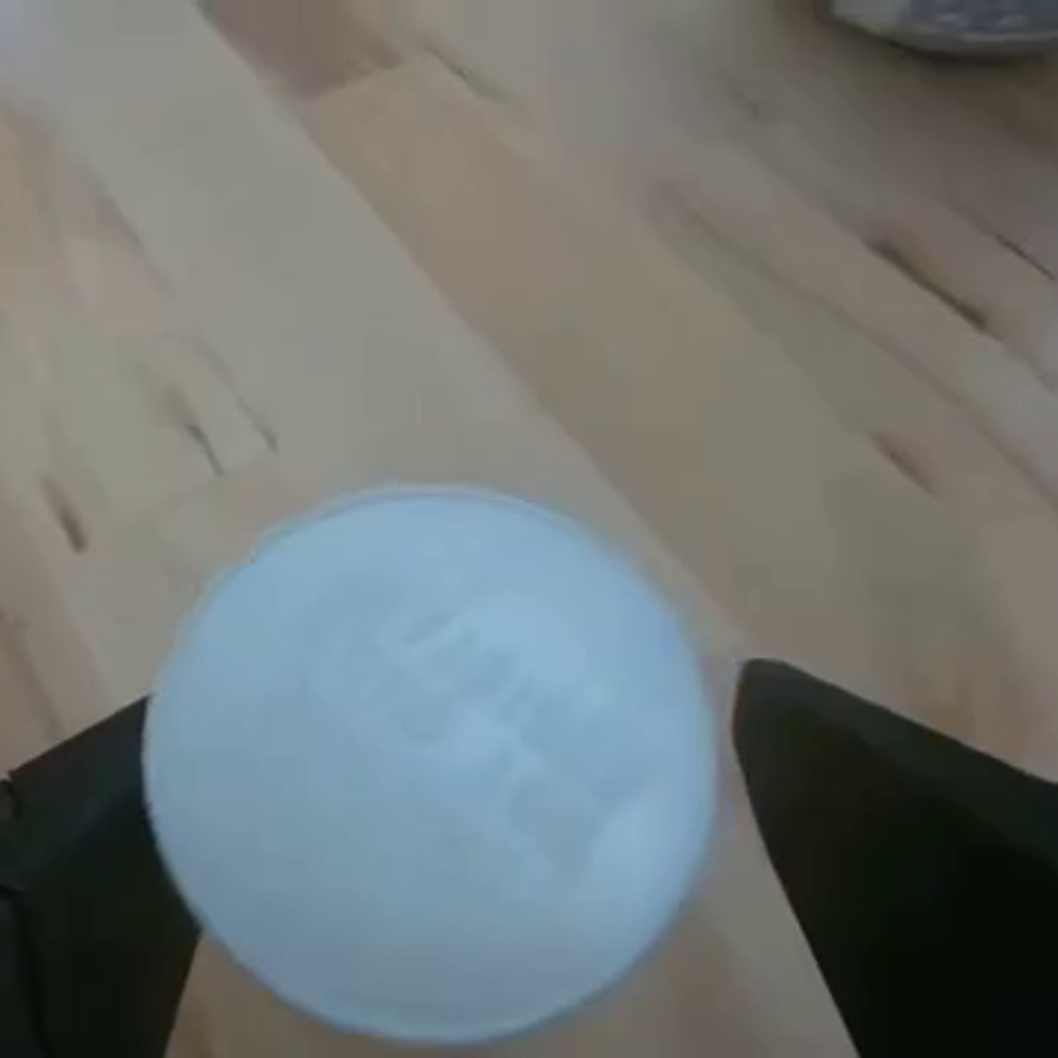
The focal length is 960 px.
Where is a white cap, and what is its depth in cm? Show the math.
Position in the image: (436, 756)
Opposite edges: (224, 578), (646, 949)
Apparent size = sqrt((646 - 224)^2 + (949 - 578)^2) = 562 px
Physical size ≈ 4.3 cm
Depth = focal length * physical size / apparent size = 960 * 4.3 / 562 = 7.3 cm
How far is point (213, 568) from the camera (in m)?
0.156
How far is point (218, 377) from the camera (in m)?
0.175
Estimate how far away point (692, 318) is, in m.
0.178
